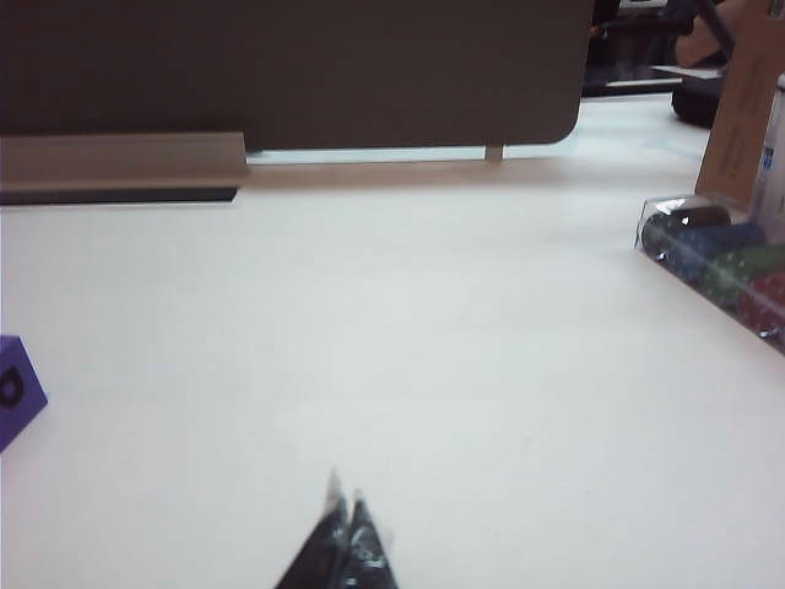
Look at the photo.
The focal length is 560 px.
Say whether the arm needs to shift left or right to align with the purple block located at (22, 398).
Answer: Confirmed: left.
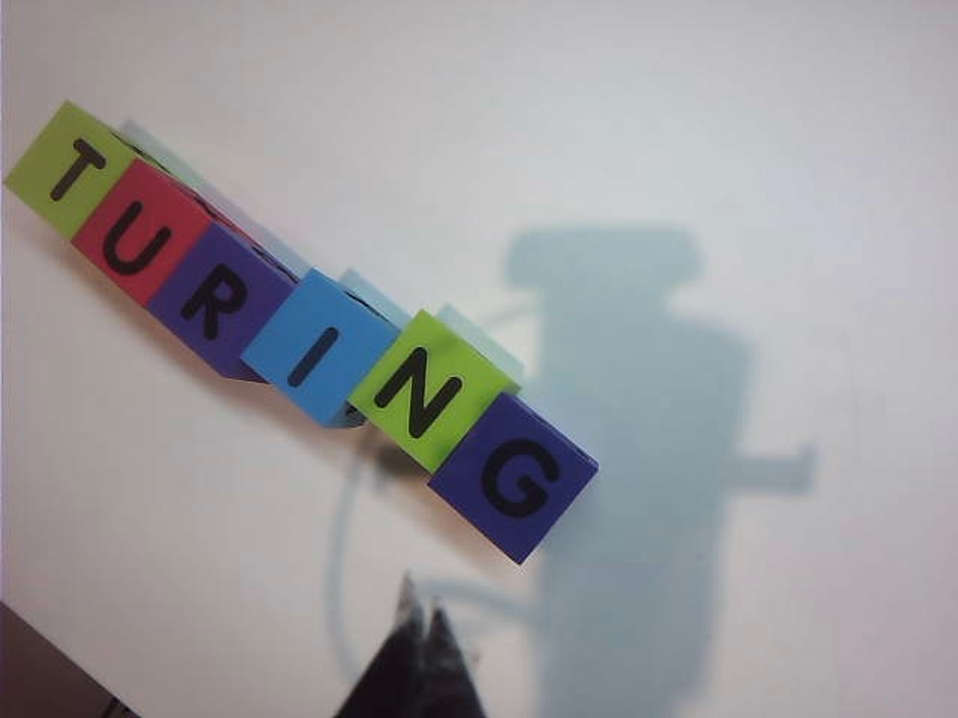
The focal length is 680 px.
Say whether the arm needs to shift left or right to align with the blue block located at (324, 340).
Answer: Confirmed: left.
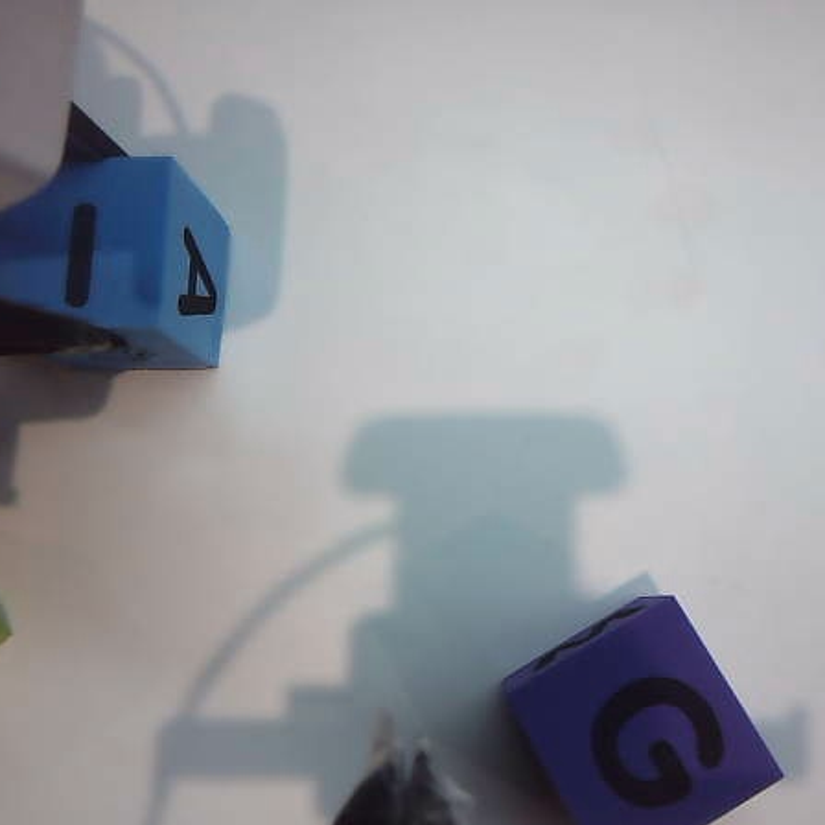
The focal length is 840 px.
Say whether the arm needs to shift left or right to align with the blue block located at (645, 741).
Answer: Confirmed: right.
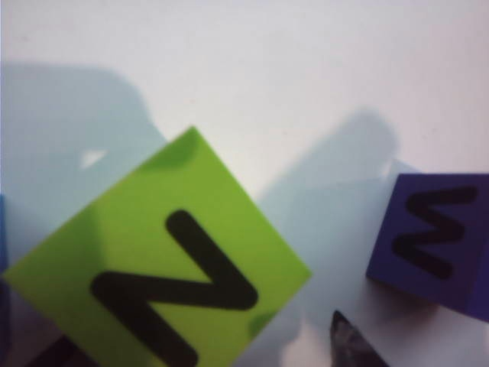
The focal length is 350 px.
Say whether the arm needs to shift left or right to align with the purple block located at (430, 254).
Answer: Confirmed: right.
